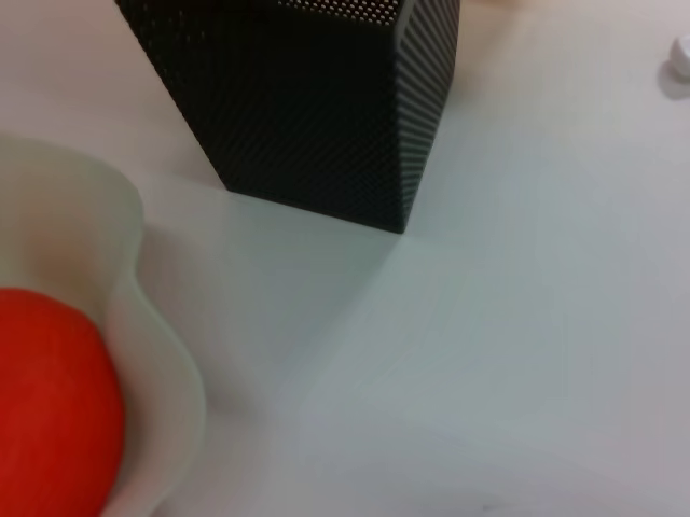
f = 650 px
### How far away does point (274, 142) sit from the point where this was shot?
~20.1 centimetres

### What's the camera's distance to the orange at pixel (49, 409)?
~18.1 centimetres

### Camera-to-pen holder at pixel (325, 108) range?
~17.3 centimetres

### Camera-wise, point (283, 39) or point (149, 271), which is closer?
point (283, 39)

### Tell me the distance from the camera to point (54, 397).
~18.3 centimetres

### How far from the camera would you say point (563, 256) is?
~23.3 centimetres

